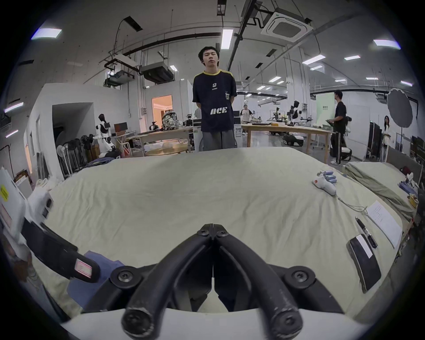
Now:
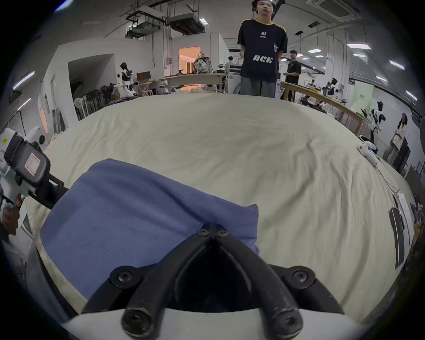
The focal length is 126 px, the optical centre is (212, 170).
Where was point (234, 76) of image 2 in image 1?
[198, 129]
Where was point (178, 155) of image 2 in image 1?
[139, 241]
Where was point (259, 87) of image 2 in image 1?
[220, 137]
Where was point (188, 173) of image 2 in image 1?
[144, 256]
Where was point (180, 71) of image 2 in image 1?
[153, 123]
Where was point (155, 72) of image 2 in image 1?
[131, 123]
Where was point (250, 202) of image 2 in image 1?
hidden
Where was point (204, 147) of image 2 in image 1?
[155, 232]
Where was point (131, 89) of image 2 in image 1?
[109, 141]
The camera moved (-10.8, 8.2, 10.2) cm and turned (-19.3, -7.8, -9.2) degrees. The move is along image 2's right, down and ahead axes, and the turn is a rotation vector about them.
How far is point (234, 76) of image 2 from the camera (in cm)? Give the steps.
Same point in image 1: (198, 129)
Lens distortion: too large to triangulate
Depth by eye ≈ 110.9 cm
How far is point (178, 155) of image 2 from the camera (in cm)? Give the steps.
Same point in image 1: (139, 241)
Lens distortion: too large to triangulate
Depth by eye ≈ 21.6 cm
